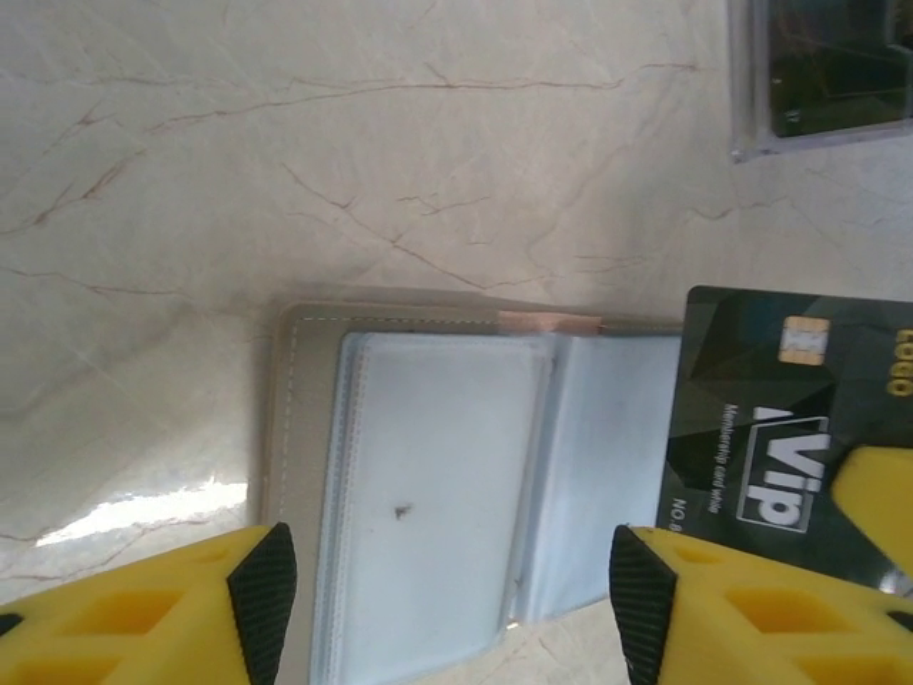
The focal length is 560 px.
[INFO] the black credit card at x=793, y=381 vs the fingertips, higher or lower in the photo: higher
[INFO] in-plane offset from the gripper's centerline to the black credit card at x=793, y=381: 0.082 m right, then 0.006 m up
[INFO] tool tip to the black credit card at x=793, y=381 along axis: 0.048 m
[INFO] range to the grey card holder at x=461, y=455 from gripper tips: 0.055 m
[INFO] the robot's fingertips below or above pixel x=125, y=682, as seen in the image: above
